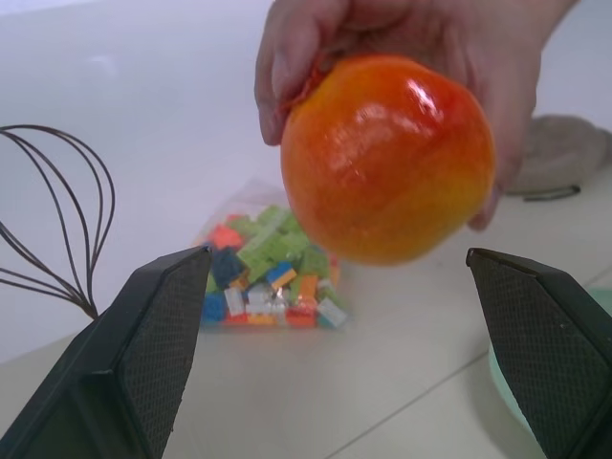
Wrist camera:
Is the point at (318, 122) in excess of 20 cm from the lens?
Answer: no
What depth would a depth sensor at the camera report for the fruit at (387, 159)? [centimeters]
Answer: ~10.0 cm
